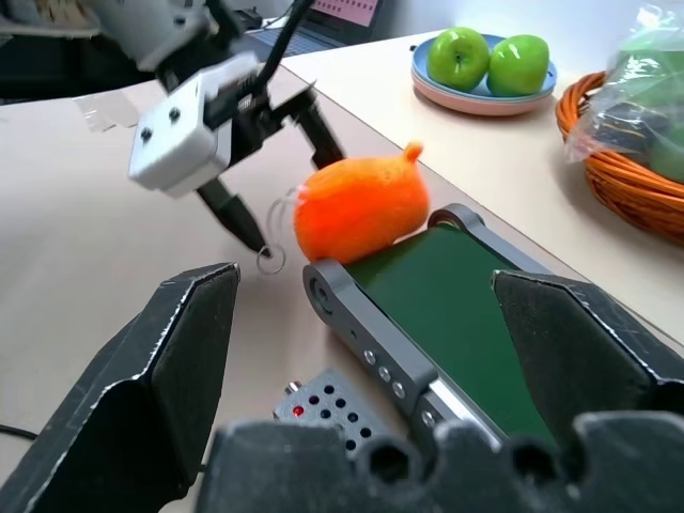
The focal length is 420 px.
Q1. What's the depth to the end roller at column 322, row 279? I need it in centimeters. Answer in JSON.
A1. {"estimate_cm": 23.5}

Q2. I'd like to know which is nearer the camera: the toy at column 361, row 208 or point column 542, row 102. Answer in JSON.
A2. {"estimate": "toy at column 361, row 208"}

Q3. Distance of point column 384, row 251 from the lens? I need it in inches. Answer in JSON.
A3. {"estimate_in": 10.1}

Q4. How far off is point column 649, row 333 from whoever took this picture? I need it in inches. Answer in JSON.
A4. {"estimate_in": 2.6}

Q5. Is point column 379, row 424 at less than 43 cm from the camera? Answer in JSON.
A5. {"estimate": true}

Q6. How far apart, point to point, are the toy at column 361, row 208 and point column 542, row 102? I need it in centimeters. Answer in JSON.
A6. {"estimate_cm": 39.5}

